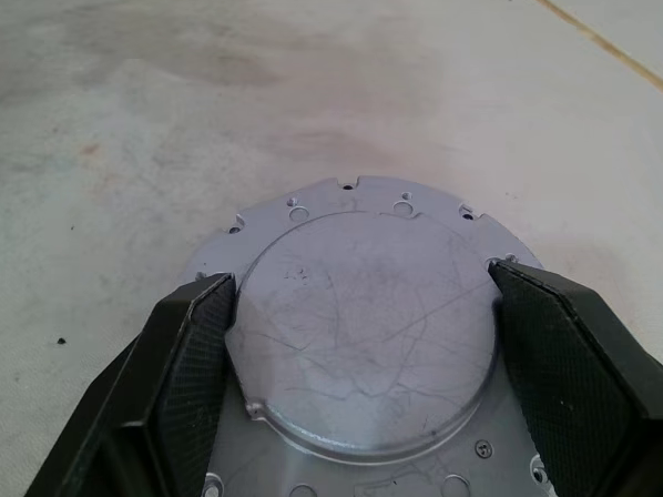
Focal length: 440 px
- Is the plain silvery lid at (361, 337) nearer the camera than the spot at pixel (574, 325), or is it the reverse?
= spot at pixel (574, 325)
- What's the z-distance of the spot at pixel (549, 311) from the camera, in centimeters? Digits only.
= 7.5
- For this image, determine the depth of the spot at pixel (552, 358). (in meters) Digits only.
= 0.073
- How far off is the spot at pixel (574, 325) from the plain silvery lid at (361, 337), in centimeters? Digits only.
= 3.9
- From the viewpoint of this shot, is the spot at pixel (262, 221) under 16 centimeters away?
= yes
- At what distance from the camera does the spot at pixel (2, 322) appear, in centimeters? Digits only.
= 13.1
